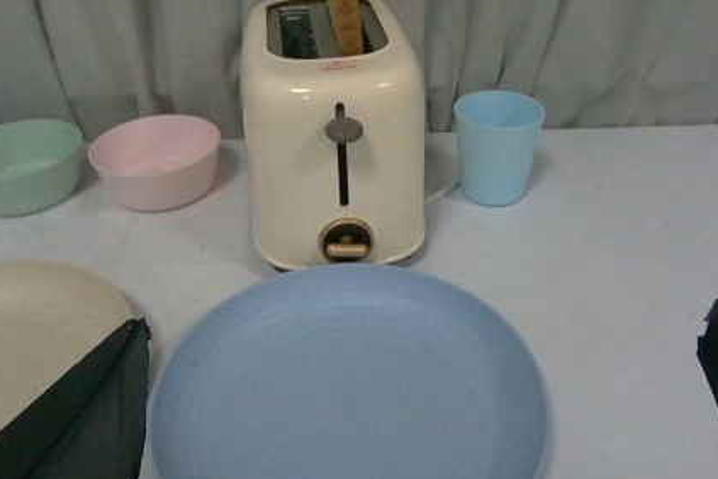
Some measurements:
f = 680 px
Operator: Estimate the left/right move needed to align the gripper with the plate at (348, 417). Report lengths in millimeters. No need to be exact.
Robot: left: 6 millimetres
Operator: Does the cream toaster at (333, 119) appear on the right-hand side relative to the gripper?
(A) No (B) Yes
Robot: (A) No
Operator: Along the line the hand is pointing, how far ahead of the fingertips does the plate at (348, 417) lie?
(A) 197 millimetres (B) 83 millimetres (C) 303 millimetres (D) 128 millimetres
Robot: (A) 197 millimetres
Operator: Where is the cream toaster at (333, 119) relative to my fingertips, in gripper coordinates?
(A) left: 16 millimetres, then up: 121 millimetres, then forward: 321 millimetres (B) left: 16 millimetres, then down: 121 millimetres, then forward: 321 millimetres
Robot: (B) left: 16 millimetres, then down: 121 millimetres, then forward: 321 millimetres
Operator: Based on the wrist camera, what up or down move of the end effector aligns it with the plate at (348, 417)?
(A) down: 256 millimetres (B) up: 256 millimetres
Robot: (A) down: 256 millimetres
